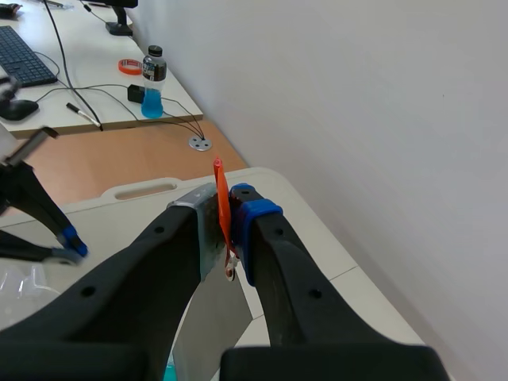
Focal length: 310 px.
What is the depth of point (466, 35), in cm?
45.2
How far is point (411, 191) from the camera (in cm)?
57.6
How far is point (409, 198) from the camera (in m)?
0.583
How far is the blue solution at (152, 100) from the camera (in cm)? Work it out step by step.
True size ≈ 8.8 cm
Edges: (152, 89), (152, 117)
Size in the image = 117 − 89 = 28 px
Depth = focal length × true size / size in the image = 310 × 8.8 / 28 = 97.4 cm
